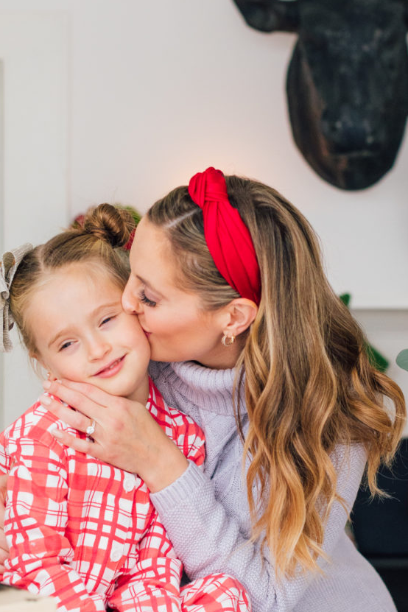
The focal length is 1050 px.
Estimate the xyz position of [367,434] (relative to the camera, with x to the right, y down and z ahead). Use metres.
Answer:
(0.20, 0.16, 1.27)

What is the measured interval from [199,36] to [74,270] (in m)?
2.24

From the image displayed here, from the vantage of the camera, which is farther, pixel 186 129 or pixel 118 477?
pixel 186 129

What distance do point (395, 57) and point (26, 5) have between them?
1.21 m

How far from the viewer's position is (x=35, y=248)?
132 cm

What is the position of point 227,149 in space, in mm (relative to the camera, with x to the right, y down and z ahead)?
(77, -500, 3336)

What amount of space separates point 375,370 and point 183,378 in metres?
0.24

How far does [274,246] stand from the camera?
48.5 inches

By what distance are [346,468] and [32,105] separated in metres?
2.38

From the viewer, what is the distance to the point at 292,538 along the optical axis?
1.14 meters

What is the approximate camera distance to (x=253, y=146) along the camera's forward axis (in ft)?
10.9

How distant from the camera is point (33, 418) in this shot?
1.17 metres

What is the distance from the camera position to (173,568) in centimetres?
116

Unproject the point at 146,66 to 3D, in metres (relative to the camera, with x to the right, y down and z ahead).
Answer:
(-0.18, -0.77, 3.36)

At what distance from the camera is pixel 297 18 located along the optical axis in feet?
10.2

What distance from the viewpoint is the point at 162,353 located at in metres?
1.27

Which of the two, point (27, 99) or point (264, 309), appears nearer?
point (264, 309)

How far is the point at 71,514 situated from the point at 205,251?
0.34m

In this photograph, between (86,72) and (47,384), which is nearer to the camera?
(47,384)

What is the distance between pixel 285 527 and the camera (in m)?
1.16

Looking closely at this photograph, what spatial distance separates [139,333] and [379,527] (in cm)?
219
